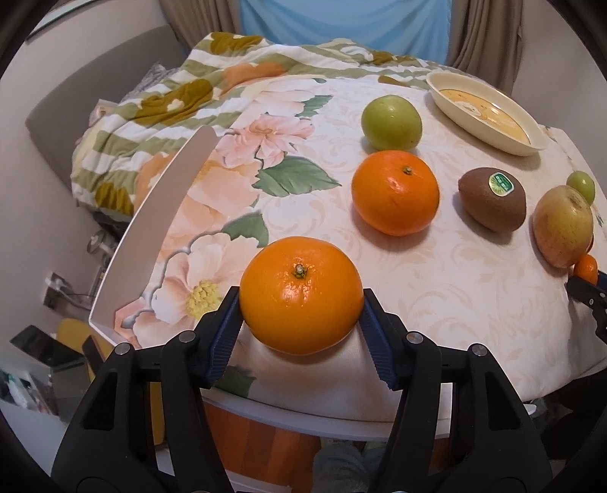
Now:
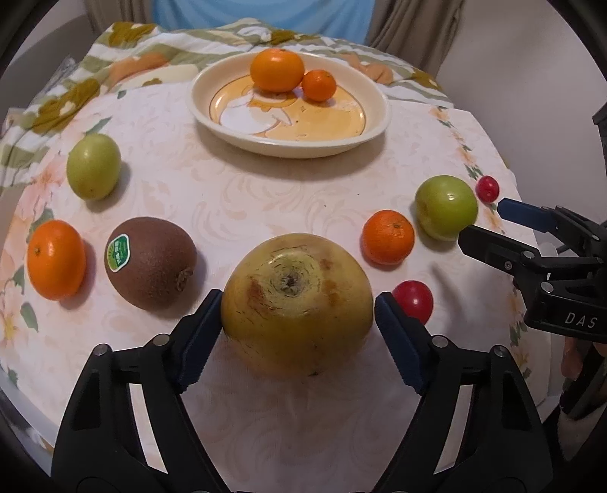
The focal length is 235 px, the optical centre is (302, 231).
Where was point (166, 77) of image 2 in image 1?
hidden
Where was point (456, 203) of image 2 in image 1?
[588, 186]
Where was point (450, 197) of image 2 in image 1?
[585, 183]
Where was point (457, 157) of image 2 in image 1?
[568, 164]
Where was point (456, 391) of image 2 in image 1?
on the gripper
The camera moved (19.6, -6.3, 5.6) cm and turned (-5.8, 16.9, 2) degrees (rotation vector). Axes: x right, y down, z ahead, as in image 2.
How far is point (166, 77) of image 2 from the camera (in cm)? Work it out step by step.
Match in image 1: hidden, so can't triangulate
Depth by eye ≈ 48.9 cm
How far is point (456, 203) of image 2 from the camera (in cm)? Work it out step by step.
Match in image 1: (588, 186)
Lens distortion: too large to triangulate
Depth by eye ≈ 13.9 cm
